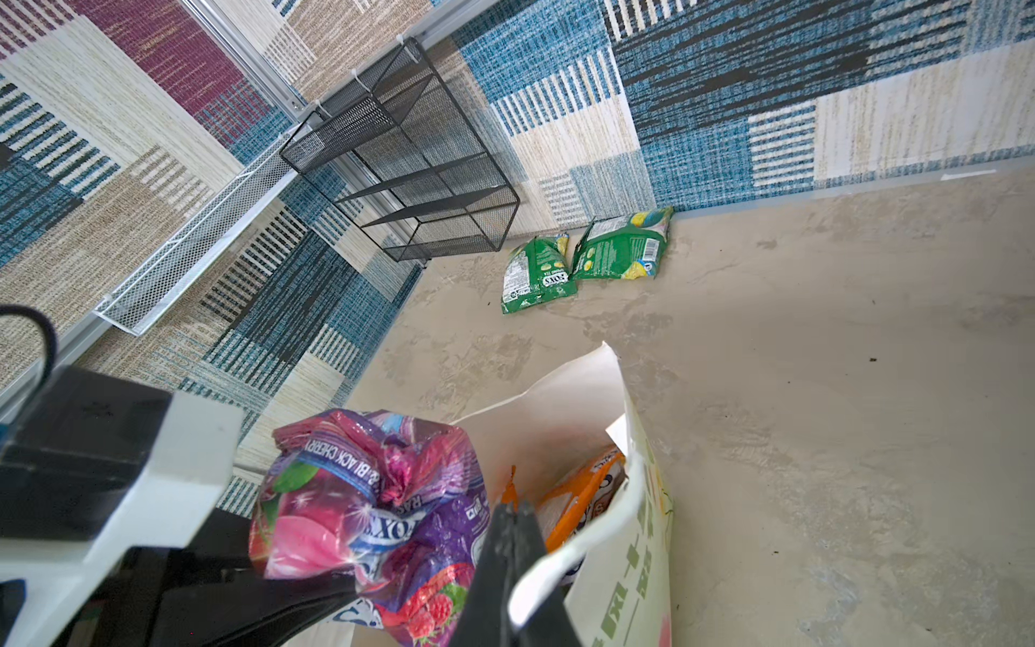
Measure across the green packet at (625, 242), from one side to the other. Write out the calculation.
Real size ≈ 14.5 cm
Edges: (579, 242), (666, 242)
Size in pixels = 666 - 579 = 87 px
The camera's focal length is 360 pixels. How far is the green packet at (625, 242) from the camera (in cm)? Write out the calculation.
Depth = focal length * real size / size in pixels = 360 * 14.5 / 87 = 60.0 cm
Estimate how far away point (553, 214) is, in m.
0.744
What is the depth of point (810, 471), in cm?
32.8
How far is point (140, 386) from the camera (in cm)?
10.5
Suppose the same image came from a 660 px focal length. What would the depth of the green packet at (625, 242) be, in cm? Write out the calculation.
Depth = focal length * real size / size in pixels = 660 * 14.5 / 87 = 110.0 cm
